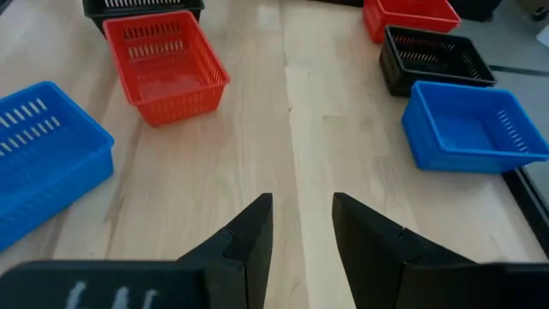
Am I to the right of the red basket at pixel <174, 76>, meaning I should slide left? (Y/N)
Y
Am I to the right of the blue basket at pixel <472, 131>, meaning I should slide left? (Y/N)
N
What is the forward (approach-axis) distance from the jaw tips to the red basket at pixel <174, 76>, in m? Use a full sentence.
Depth-wise, along the approach, the red basket at pixel <174, 76> lies in front of the fingers by 0.302 meters.
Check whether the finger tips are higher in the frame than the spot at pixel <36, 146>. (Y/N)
N.
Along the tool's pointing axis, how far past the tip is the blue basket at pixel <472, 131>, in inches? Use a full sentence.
The forward distance from the fingertips along the gripper's axis to the blue basket at pixel <472, 131> is 11.9 inches.
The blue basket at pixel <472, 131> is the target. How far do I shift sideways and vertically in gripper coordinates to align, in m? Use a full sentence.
To line the gripper up with the blue basket at pixel <472, 131> in its own frame, it should move 0.279 meters right and 0.055 meters down.
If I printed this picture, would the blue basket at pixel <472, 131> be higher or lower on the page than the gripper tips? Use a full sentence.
The blue basket at pixel <472, 131> is higher in the picture.
